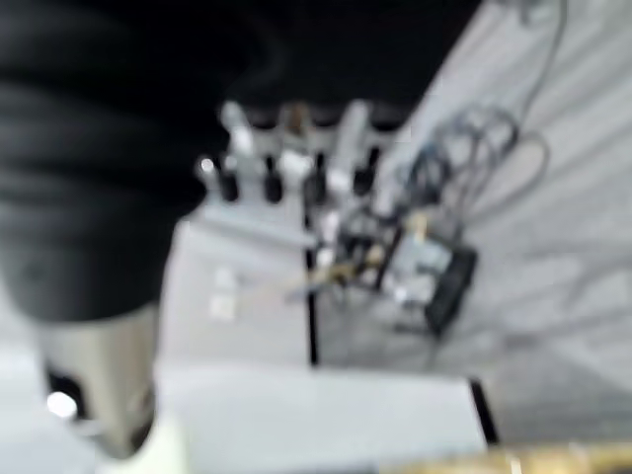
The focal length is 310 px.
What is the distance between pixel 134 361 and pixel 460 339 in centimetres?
74.6

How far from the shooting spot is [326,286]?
4.316 ft

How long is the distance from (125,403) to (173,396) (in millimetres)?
260

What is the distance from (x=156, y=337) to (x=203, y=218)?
1.305 m

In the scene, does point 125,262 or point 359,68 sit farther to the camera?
point 125,262

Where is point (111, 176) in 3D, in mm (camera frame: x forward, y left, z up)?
(85, 52, 21)

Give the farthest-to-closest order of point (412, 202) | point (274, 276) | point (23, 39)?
point (274, 276) → point (412, 202) → point (23, 39)

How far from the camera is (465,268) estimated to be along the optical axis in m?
0.716

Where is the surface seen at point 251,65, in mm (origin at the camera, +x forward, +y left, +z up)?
(85, 14, 51)

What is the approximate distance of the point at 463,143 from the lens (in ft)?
2.732

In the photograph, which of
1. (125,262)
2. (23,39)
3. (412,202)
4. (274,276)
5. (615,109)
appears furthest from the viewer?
(274,276)

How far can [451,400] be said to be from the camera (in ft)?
1.944

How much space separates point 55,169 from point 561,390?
0.730 meters

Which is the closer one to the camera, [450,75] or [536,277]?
[536,277]

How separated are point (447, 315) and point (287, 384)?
0.464 m

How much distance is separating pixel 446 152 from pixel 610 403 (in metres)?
0.656

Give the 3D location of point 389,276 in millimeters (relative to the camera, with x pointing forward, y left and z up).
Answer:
(913, -260, -73)

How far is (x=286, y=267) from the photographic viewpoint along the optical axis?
1466 mm

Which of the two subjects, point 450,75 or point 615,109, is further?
point 450,75

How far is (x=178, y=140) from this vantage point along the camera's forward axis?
0.069 m

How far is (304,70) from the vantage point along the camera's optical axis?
0.091 metres

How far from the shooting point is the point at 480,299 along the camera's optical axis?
2.295ft

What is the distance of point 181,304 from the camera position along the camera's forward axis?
118.6cm
